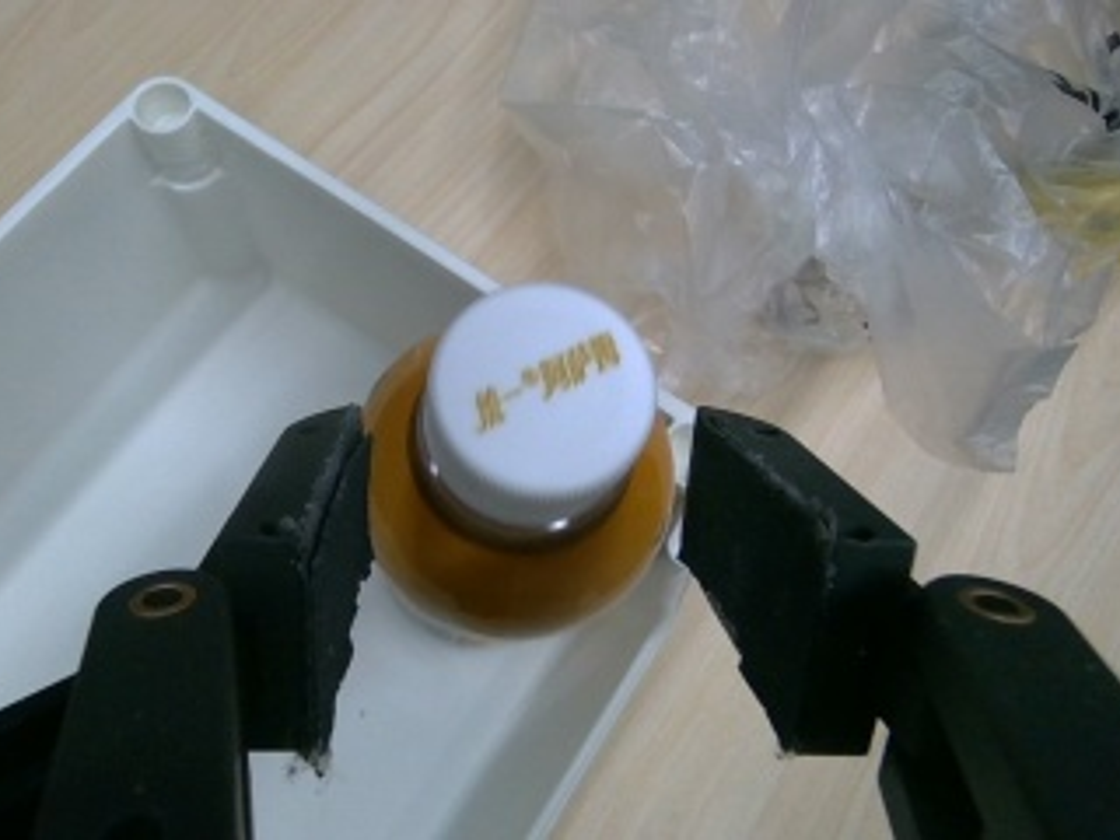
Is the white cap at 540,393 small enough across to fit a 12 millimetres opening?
no

